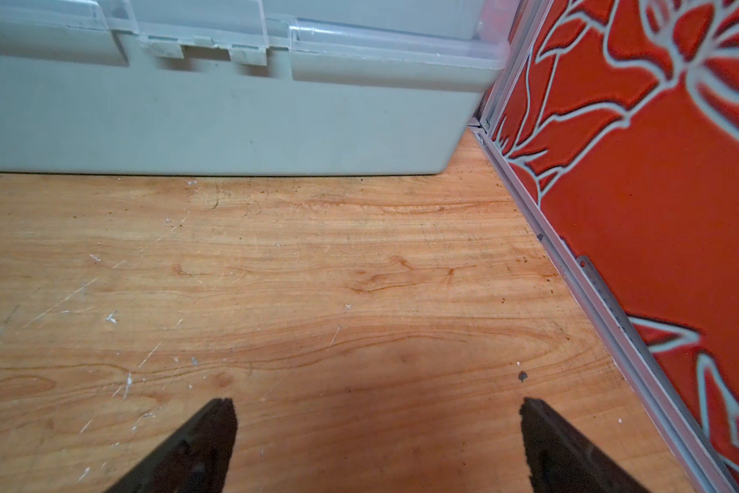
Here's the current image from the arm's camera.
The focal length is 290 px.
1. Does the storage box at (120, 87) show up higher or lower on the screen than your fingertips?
In the photo, the storage box at (120, 87) appears higher than the fingertips.
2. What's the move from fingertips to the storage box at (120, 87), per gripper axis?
The fingertips need to go 17.1 cm left, 9.3 cm up and 14.7 cm forward.
